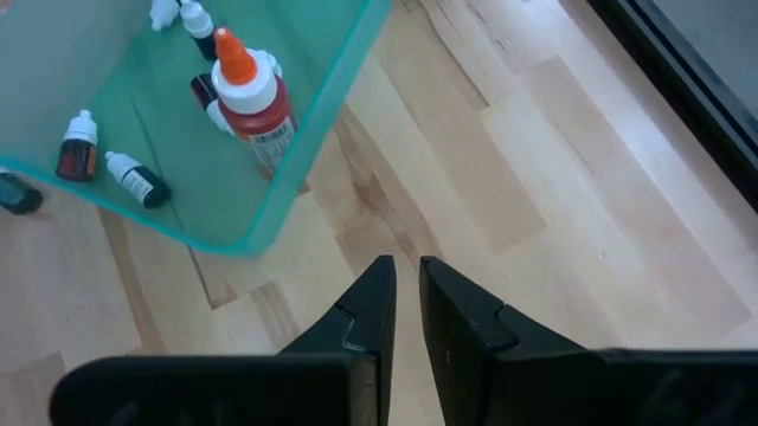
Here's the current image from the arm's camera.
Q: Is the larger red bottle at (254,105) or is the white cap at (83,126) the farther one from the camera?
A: The white cap.
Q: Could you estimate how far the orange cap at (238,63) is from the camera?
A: Approximately 167 millimeters.
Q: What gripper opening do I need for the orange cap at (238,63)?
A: Approximately 12 millimeters.
